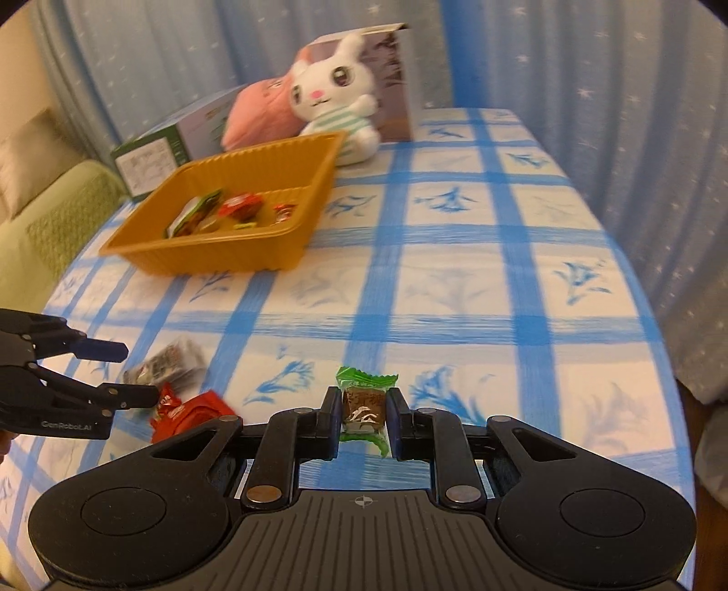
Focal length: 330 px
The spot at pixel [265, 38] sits 57.0 cm from the camera.
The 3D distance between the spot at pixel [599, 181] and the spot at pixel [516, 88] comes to 25.0 cm.
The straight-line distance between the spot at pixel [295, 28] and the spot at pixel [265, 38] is 7.4 cm.
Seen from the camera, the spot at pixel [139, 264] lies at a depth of 33.5 cm.
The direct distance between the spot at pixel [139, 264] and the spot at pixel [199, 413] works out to 23.3 cm.
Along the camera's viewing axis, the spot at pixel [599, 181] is 53.2 cm out.
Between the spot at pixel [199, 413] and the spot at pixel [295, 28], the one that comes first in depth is the spot at pixel [199, 413].
